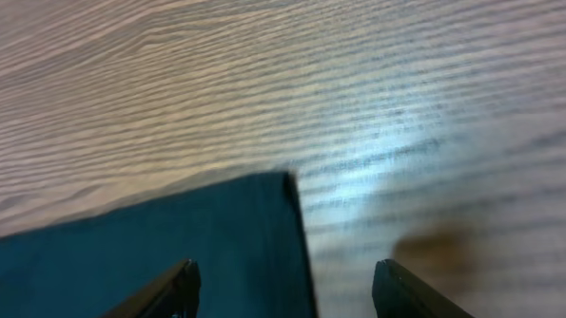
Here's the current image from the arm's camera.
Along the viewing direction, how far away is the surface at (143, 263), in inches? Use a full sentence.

In camera coordinates, the surface at (143, 263) has a depth of 6.6 in.

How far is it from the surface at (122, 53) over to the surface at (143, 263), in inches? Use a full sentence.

A straight line from the surface at (122, 53) to the surface at (143, 263) would be 5.0 in long.

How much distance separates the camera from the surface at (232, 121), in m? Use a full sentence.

Looking through the camera, the surface at (232, 121) is about 0.160 m away.

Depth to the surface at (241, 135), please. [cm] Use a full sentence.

The distance between the lens and the surface at (241, 135) is 15.7 cm.

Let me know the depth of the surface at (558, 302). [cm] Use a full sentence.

The range from the camera to the surface at (558, 302) is 10.6 cm.

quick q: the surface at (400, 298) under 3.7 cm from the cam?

no

